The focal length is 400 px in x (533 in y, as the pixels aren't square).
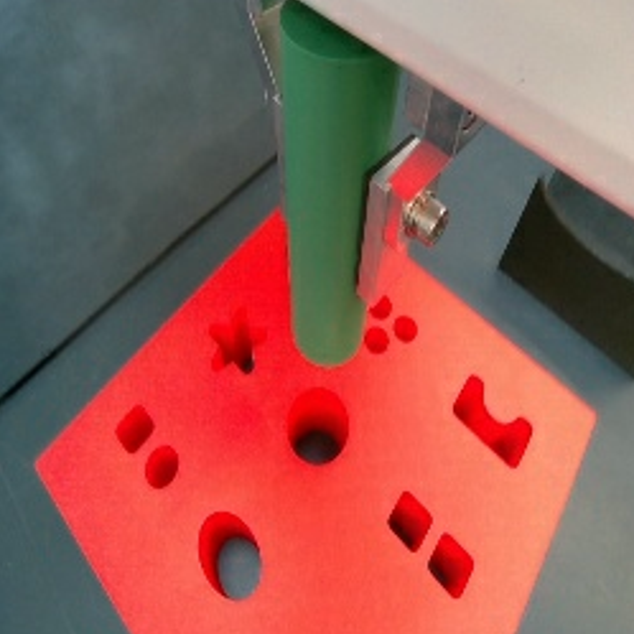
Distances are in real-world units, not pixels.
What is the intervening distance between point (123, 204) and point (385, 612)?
287 millimetres

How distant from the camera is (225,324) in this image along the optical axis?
0.838 feet

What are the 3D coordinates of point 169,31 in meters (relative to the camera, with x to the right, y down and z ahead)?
(-0.122, -0.176, 0.326)

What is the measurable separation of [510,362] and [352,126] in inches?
7.53

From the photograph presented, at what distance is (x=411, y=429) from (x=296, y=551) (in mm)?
81

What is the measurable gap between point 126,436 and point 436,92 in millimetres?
218

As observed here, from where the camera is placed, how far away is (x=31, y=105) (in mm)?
280

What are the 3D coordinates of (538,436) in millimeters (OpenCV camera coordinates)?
(126, 51, 226)

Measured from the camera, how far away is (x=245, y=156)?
0.37m

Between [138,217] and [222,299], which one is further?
[138,217]

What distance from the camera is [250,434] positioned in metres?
0.22

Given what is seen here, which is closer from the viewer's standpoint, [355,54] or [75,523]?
[355,54]

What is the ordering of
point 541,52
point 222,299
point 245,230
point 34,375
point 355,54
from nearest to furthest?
point 541,52 < point 355,54 < point 222,299 < point 34,375 < point 245,230

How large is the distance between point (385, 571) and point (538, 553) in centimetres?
7.8

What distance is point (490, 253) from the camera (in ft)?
1.14

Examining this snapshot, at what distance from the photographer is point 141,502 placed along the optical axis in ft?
0.68

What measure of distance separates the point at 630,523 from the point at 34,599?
370 millimetres

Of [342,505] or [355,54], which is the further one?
[342,505]

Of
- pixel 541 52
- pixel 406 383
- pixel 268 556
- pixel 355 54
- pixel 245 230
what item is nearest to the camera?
pixel 541 52

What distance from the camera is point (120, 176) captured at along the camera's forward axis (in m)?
0.32

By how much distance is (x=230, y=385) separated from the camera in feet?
0.78

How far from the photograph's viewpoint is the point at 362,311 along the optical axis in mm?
154

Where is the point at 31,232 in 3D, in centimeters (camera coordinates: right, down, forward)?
(-20.7, -4.6, 28.5)
